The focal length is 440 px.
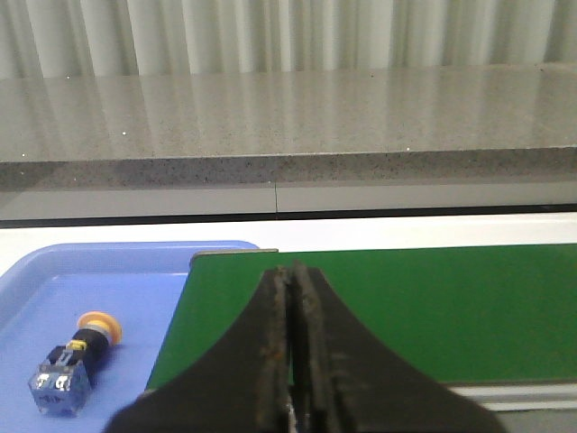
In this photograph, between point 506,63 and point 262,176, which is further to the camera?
point 506,63

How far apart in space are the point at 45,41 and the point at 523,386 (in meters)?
1.118

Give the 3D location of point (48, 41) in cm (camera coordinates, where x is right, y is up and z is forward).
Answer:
(-54.7, 35.2, 101.1)

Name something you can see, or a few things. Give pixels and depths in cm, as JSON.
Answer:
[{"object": "green conveyor belt", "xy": [406, 308], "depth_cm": 32.3}, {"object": "blue tray", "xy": [136, 271], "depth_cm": 48.8}, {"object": "button", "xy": [75, 361], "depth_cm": 33.6}]

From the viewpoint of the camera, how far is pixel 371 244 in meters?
0.526

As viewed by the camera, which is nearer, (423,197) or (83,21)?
(423,197)

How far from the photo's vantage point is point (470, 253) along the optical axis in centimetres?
38.3

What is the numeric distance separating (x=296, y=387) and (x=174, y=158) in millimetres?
494

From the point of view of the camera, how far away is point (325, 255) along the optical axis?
0.388 m

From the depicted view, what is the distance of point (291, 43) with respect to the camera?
1.044 meters

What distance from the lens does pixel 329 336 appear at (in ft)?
0.267

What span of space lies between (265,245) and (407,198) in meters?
0.200

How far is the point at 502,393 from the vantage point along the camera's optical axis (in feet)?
0.861

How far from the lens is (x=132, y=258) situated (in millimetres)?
485

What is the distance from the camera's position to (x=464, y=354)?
0.922 feet

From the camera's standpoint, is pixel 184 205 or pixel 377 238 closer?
pixel 377 238

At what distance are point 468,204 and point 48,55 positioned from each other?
0.972 m

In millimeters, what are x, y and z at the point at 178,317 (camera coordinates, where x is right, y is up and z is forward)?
(-82, -89, 326)
